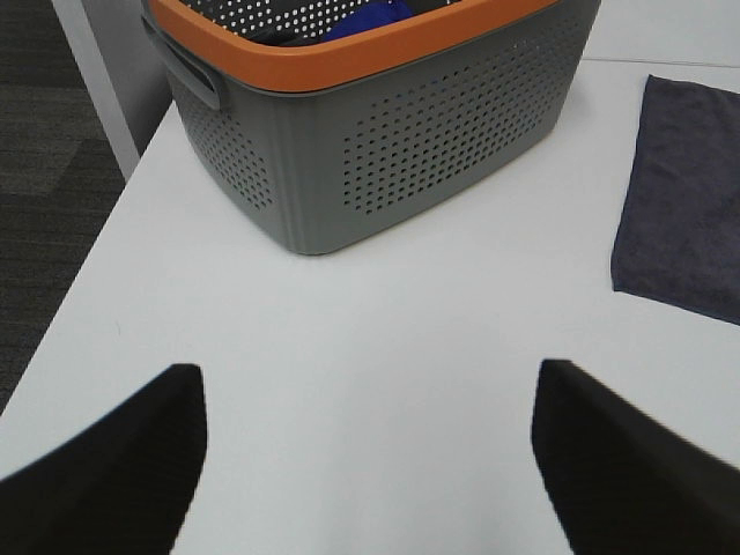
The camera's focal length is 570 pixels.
Prompt: Please report the distance between the lens and the spot at 125,26. No need to be exact.
Response: Around 56 cm.

Prompt: How far off is the spot at 66,238 from whoever took this picture? No need to be exact.
Response: About 141 cm.

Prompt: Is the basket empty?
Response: No, there are dark and blue items inside it.

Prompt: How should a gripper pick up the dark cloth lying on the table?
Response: Pinch an edge or corner and lift.

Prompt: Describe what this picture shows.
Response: A grey perforated basket with an orange rim, holding dark and blue items, sits on a white table with a dark cloth lying flat to its right and two dark gripper fingers in the foreground.

Prompt: closer to camera: the spot at 516,442 or the spot at 575,131?
Response: It's the spot at 516,442.

